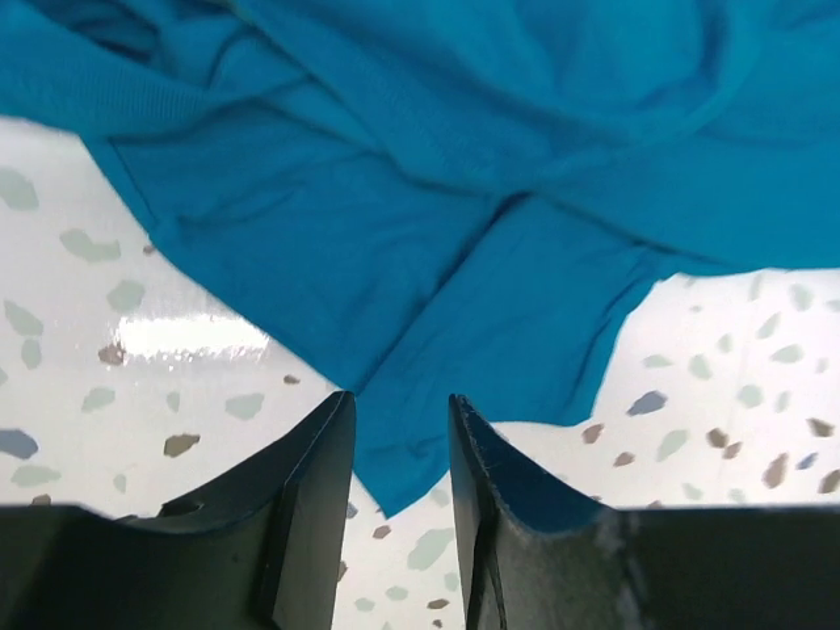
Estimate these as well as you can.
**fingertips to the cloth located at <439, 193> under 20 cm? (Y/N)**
Y.

